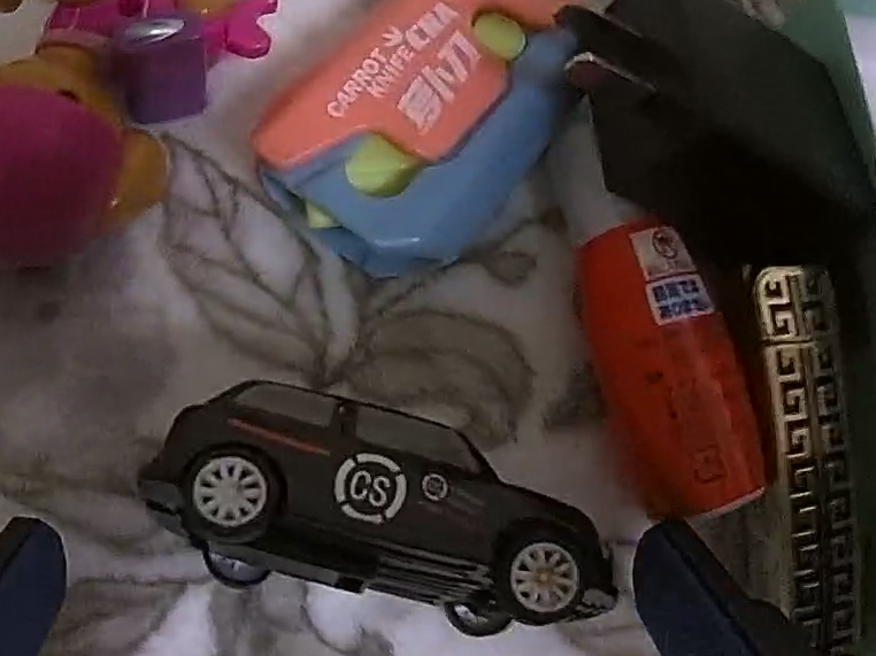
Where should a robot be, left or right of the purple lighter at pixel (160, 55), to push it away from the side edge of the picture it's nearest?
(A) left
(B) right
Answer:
(A)
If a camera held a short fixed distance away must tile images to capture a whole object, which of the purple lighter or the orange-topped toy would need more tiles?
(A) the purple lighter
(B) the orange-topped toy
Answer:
(B)
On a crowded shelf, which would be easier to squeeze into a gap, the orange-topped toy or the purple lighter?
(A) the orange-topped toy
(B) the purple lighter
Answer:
(B)
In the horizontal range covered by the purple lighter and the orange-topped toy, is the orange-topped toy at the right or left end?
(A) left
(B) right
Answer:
(B)
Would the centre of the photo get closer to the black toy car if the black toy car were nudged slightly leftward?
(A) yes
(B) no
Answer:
(B)
